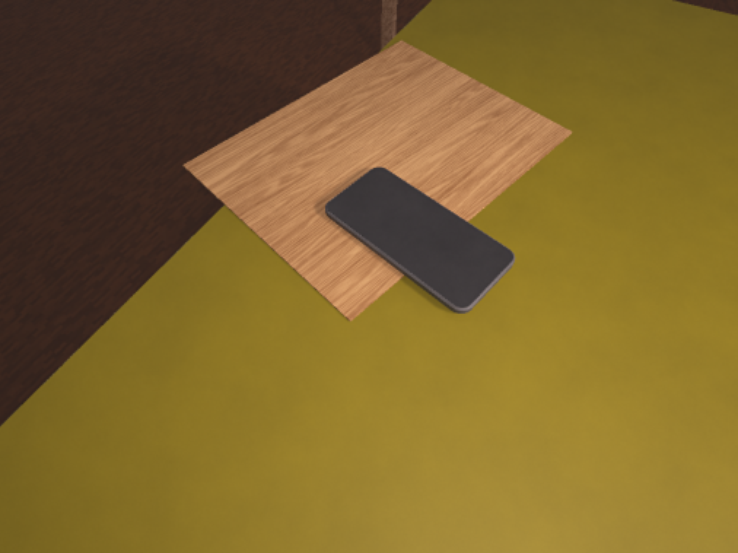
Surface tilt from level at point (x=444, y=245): 0°
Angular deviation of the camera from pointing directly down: 33°
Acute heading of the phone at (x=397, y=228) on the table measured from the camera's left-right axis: 44°
